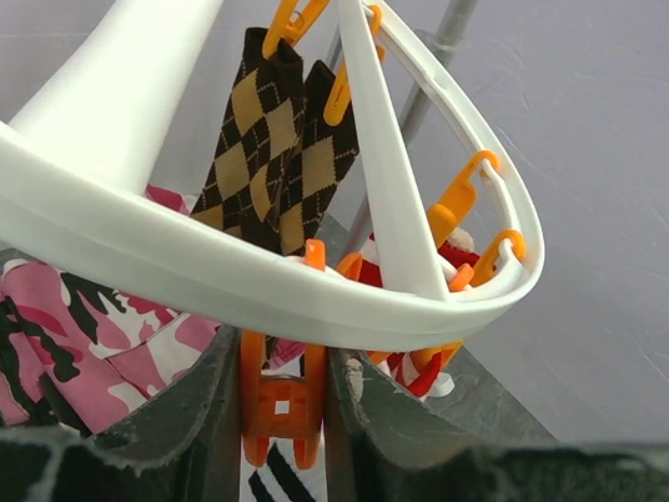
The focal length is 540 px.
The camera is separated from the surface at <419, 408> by 8.7 cm.
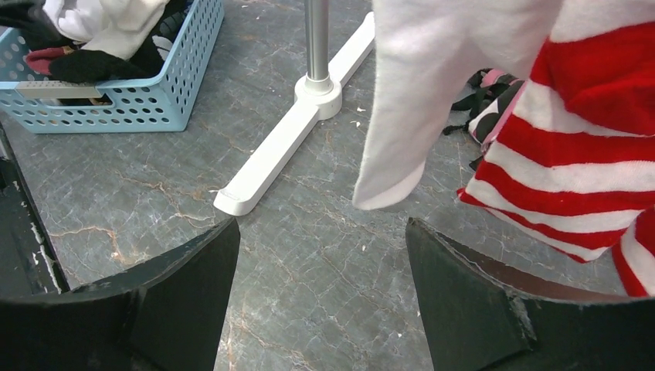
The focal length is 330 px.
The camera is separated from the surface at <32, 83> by 32.8 cm.
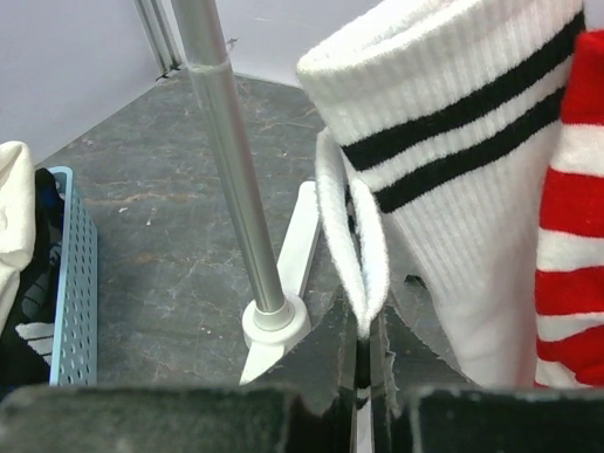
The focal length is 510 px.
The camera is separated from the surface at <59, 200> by 54.1 cm.
